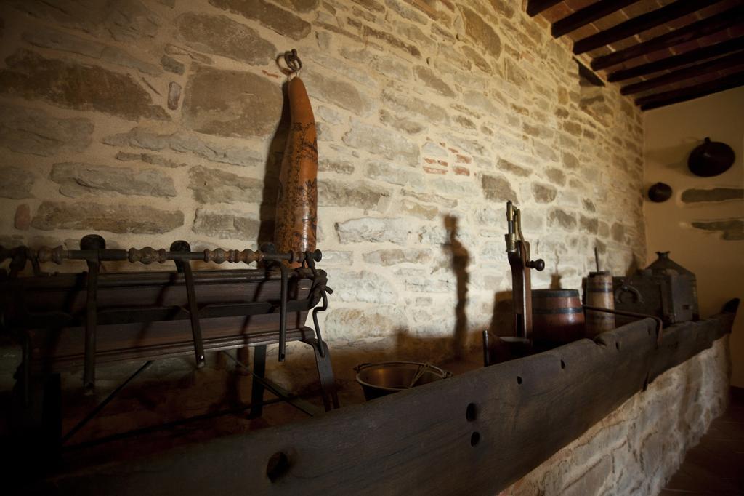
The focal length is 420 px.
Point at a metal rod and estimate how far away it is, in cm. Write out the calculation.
Location: (156, 254)
Edge pixels: (33, 254), (295, 257)
Apparent size = sqrt((295 - 33)**2 + (257 - 254)**2) = 262 px
Actual size ~ 52.1 cm
Depth = focal length * actual size / apparent size = 420 * 52.1 / 262 = 83.5 cm
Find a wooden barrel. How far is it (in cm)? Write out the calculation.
Location: (600, 300)
Edge pixels: (598, 334), (600, 272)
Apparent size = sqrt((600 - 598)**2 + (334 - 272)**2) = 62 px
Actual size ~ 27.5 cm
Depth = focal length * actual size / apparent size = 420 * 27.5 / 62 = 186.3 cm
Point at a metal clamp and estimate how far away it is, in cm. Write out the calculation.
Location: (91, 308)
Edge pixels: (88, 393), (94, 235)
Apparent size = sqrt((94 - 88)**2 + (393 - 235)**2) = 158 px
Actual size ~ 27.3 cm
Depth = focal length * actual size / apparent size = 420 * 27.3 / 158 = 72.6 cm
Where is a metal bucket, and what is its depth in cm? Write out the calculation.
Location: (395, 377)
Edge pixels: (357, 380), (450, 372)
Apparent size = sqrt((450 - 357)**2 + (380 - 372)**2) = 93 px
Actual size ~ 27.9 cm
Depth = focal length * actual size / apparent size = 420 * 27.9 / 93 = 126.0 cm
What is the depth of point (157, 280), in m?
0.818
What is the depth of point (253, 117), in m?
1.298
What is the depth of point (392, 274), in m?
1.604
